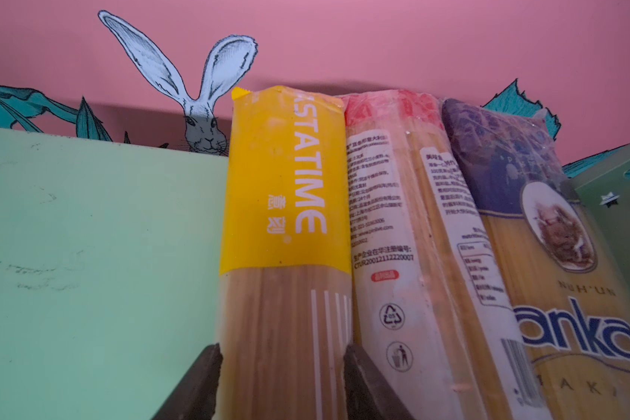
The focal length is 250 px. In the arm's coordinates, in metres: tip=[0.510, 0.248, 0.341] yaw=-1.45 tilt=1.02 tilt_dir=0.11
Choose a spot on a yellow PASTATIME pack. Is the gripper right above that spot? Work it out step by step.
Yellow PASTATIME pack: pixel (282, 200)
Spot straight below the gripper: (277, 359)
Offset right in the picture ≈ 0.003 m
Offset up in the picture ≈ 0.071 m
Picture right, in the arm's axes = (cos(yaw), sin(yaw)) = (cos(-1.45), sin(-1.45)) = (0.121, -0.993)
Picture up, in the arm's axes = (-sin(yaw), cos(yaw)) = (0.993, 0.121)
Move = offset right × picture right + offset up × picture up = 0.003 × (0.121, -0.993) + 0.071 × (0.993, 0.121) = (0.071, 0.006) m
New position = tip + move = (0.510, 0.248) + (0.071, 0.006) = (0.581, 0.254) m
Length of the move = √(0.071² + 0.006²) = 0.071 m
Lined up (within 0.02 m)? 0.071 ≥ 0.02, so no
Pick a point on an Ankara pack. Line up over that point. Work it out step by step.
Ankara pack: pixel (545, 277)
Spot straight below the gripper: (277, 359)
Offset right in the picture ≈ 0.135 m
Offset up in the picture ≈ 0.034 m
Picture right, in the arm's axes = (cos(yaw), sin(yaw)) = (cos(-1.45), sin(-1.45)) = (0.121, -0.993)
Picture up, in the arm's axes = (-sin(yaw), cos(yaw)) = (0.993, 0.121)
Move = offset right × picture right + offset up × picture up = 0.135 × (0.121, -0.993) + 0.034 × (0.993, 0.121) = (0.050, -0.130) m
New position = tip + move = (0.510, 0.248) + (0.050, -0.130) = (0.560, 0.118) m
Length of the move = √(0.050² + (-0.130)²) = 0.139 m
Lined up to begin with (within 0.02 m)? 0.139 ≥ 0.02, so no
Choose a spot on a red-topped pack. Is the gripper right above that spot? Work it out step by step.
Red-topped pack: pixel (391, 215)
Spot straight below the gripper: (277, 359)
Offset right in the picture ≈ 0.062 m
Offset up in the picture ≈ 0.064 m
Picture right, in the arm's axes = (cos(yaw), sin(yaw)) = (cos(-1.45), sin(-1.45)) = (0.121, -0.993)
Picture up, in the arm's axes = (-sin(yaw), cos(yaw)) = (0.993, 0.121)
Move = offset right × picture right + offset up × picture up = 0.062 × (0.121, -0.993) + 0.064 × (0.993, 0.121) = (0.071, -0.054) m
New position = tip + move = (0.510, 0.248) + (0.071, -0.054) = (0.581, 0.194) m
Length of the move = √(0.071² + (-0.054)²) = 0.089 m
Lined up (within 0.02 m)? 0.089 ≥ 0.02, so no
